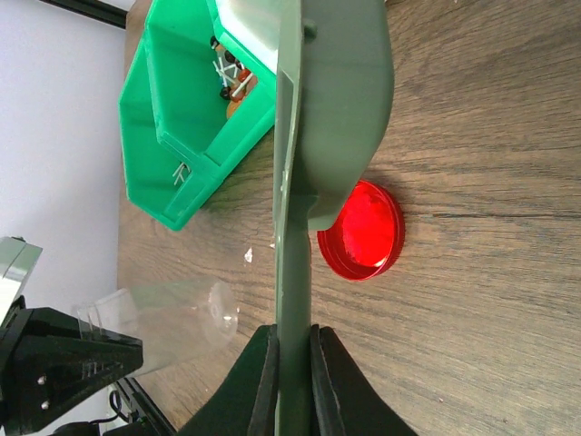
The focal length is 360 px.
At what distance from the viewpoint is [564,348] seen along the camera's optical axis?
151 mm

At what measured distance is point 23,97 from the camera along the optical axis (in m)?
0.676

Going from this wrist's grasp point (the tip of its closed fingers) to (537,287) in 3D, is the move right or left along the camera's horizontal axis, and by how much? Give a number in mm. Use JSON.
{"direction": "right", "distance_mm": 112}

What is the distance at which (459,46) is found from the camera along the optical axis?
0.622 feet

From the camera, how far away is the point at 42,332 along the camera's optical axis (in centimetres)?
24.6

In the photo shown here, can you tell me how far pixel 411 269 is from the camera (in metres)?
0.209

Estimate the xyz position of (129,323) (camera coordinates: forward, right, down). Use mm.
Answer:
(275, -124, 83)

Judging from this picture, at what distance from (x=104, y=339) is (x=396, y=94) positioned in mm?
265

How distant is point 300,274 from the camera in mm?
87

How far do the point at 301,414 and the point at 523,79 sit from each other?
0.176m

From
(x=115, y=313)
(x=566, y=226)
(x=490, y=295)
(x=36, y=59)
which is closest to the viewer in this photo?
(x=566, y=226)

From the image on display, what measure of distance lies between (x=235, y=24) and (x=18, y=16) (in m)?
0.703

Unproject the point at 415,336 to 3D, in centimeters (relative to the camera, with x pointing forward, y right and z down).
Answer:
(20.6, 7.4, 6.9)

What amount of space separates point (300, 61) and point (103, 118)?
822 millimetres

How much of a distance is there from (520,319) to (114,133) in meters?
0.819

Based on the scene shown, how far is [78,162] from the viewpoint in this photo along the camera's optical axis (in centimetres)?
73.3

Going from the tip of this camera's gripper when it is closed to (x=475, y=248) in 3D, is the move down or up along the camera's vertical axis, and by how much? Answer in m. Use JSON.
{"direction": "up", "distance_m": 0.019}

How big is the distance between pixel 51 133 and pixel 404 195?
75.0 centimetres

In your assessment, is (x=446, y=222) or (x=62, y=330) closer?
(x=446, y=222)

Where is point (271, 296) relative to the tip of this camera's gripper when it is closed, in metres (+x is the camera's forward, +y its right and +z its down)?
(0.220, -0.017, 0.035)

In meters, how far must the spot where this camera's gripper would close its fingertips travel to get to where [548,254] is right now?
0.131

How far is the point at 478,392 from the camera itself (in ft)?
0.583

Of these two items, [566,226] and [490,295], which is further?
[490,295]

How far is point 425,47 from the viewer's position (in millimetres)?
205

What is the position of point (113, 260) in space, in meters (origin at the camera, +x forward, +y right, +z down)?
(0.777, -0.387, 0.093)

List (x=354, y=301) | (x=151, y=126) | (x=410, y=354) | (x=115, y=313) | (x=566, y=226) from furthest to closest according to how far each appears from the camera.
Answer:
1. (x=151, y=126)
2. (x=115, y=313)
3. (x=354, y=301)
4. (x=410, y=354)
5. (x=566, y=226)

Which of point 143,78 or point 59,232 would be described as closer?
point 143,78
